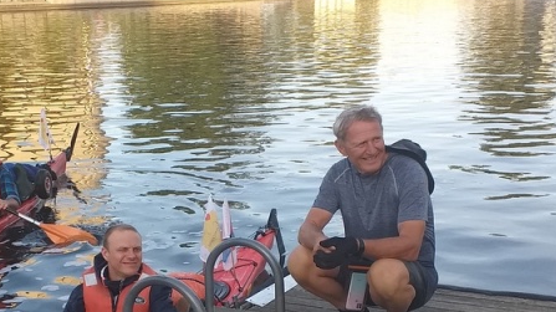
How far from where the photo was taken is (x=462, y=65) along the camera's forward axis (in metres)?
29.9

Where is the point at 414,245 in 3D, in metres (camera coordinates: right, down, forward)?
(0.95, 0.63, 5.85)

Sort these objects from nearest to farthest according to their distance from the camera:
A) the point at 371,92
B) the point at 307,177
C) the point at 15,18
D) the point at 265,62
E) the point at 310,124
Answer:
the point at 307,177, the point at 310,124, the point at 371,92, the point at 265,62, the point at 15,18

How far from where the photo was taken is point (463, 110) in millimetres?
21413

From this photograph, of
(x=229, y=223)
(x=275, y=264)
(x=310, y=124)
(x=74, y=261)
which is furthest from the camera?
(x=310, y=124)

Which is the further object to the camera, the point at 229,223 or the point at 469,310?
the point at 229,223

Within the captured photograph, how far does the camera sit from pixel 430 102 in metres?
22.5

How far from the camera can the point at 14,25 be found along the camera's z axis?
1934 inches

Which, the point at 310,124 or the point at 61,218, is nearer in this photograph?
the point at 61,218

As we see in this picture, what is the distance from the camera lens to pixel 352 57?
1295 inches

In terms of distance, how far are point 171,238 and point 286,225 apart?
1799mm

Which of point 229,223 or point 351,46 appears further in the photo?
point 351,46

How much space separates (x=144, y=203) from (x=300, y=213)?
8.53ft

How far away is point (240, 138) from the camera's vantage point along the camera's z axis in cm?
1839

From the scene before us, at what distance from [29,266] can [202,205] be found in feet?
11.4

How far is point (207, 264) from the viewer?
21.1ft

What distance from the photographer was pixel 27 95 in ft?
79.8

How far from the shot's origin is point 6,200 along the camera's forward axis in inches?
443

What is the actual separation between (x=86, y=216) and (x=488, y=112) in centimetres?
1187

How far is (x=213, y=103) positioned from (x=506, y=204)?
439 inches

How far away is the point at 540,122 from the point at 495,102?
277 centimetres

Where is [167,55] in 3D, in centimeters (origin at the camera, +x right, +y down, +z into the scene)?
(-459, -417, 3362)

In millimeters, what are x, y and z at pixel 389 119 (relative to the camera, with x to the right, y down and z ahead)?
(2651, -858, 20075)
